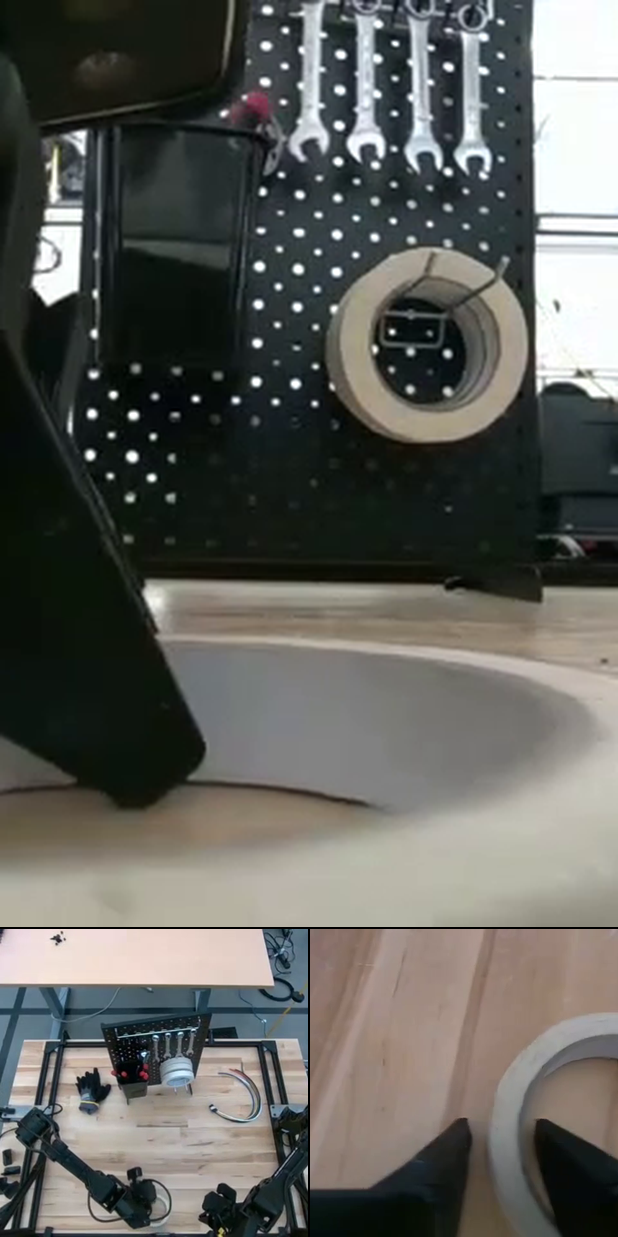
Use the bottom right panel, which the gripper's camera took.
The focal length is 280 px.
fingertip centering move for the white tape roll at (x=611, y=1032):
Right: 0.04 m, up: 0.04 m
